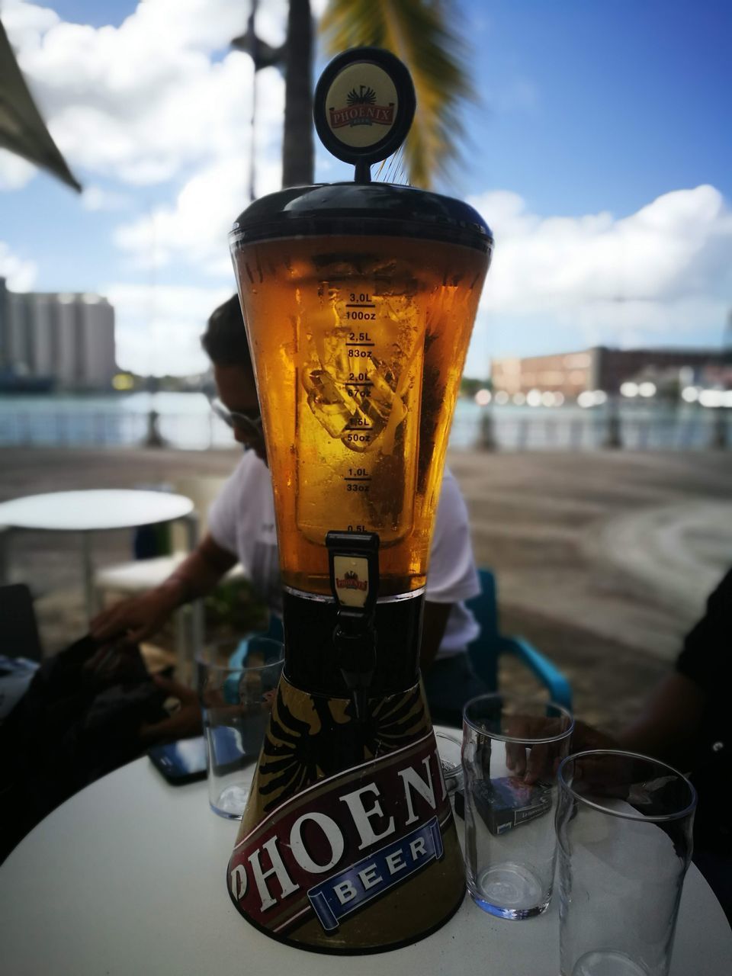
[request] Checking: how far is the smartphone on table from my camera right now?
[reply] 36.8 inches
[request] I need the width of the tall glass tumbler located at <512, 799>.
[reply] 2.9 inches
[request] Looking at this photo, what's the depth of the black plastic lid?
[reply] 26.1 inches
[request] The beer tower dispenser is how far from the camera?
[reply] 28.0 inches
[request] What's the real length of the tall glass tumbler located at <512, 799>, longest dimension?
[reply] 7.0 inches
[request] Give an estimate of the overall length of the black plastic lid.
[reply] 6.8 inches
